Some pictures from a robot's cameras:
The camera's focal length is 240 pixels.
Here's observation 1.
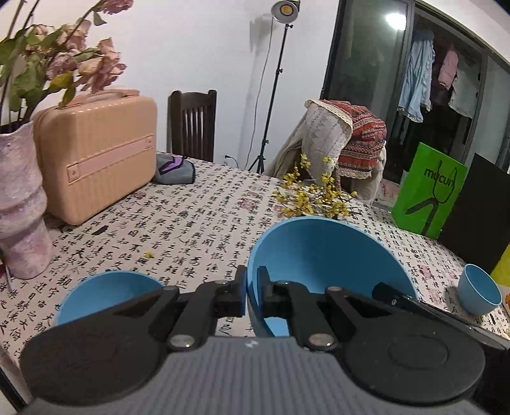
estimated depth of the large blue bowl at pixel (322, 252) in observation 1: 223 mm.
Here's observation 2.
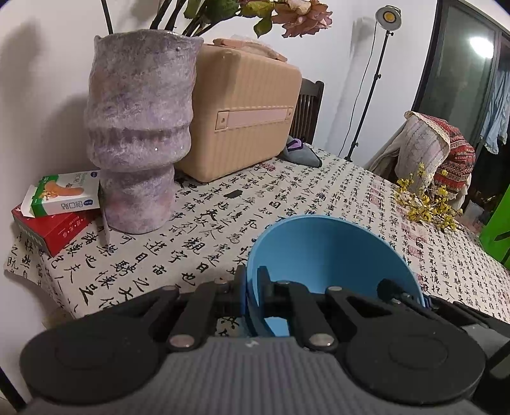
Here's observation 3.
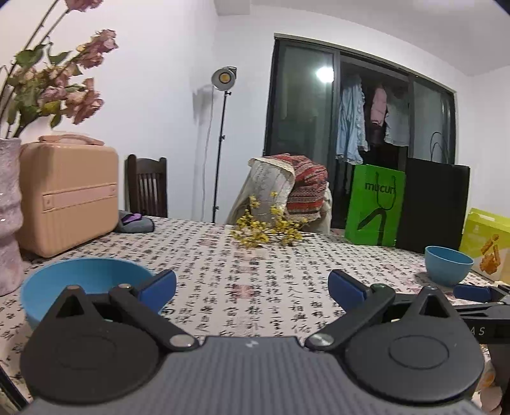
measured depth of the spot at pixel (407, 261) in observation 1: 509 mm.
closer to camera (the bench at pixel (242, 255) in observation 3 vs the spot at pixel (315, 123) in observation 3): The bench at pixel (242, 255) in observation 3.
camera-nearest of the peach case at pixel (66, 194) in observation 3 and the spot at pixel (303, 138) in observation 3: The peach case at pixel (66, 194) in observation 3.
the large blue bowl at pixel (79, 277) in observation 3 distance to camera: 228 mm.
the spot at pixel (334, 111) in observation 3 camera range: 2119 mm.
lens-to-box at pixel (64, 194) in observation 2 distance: 232 mm.
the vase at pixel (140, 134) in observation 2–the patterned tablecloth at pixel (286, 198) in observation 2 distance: 301 mm.
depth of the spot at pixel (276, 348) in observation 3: 57 mm.
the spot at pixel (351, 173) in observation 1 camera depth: 1162 mm.
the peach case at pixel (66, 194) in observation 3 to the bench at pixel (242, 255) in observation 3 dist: 435 mm.
